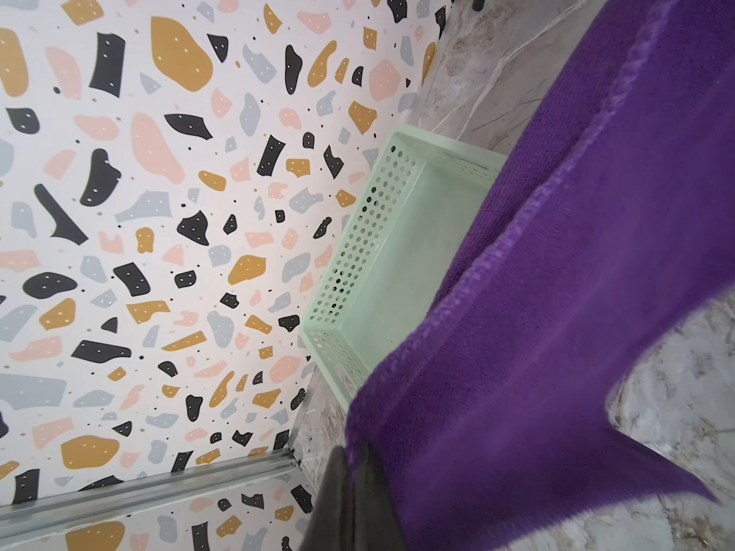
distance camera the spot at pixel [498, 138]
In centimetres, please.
41 cm.
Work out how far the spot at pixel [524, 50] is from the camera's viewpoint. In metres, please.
0.40 m.
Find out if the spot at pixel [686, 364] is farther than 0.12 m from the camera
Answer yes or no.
Yes.
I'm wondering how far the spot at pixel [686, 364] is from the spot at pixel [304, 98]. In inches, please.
19 in.
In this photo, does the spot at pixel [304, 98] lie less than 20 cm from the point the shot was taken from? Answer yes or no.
No.
